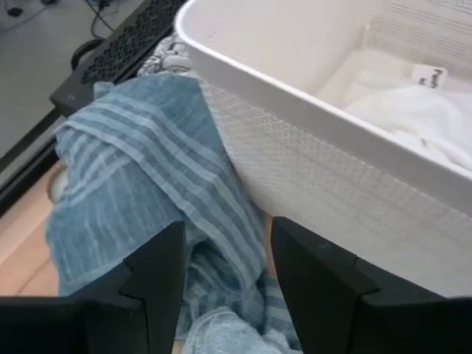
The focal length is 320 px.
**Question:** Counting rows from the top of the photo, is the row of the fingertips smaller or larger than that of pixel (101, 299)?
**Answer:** The row number is smaller for the fingertips.

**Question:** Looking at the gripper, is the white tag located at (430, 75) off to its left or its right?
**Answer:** Right!

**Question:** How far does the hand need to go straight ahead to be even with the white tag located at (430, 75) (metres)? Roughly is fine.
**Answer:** 0.30m in the pointing direction.

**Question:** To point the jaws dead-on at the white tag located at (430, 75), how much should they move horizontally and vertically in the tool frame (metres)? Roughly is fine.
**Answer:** Go 0.26m right and 0.04m up.

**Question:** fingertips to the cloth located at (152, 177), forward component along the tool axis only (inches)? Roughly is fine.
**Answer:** I'd say 5in.

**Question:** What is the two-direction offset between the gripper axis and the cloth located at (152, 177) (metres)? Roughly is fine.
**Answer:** It's 0.05m left and 0.03m down in the gripper's frame.

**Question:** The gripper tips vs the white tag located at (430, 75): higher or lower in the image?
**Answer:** The gripper tips are lower in the image.

